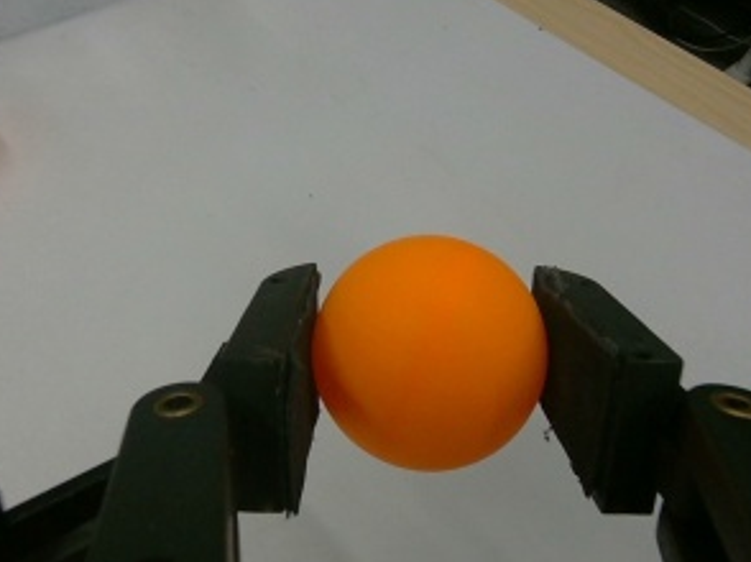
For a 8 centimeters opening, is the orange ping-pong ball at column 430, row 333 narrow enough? Yes
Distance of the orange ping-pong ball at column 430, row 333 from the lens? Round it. I'd estimate 8 centimeters.
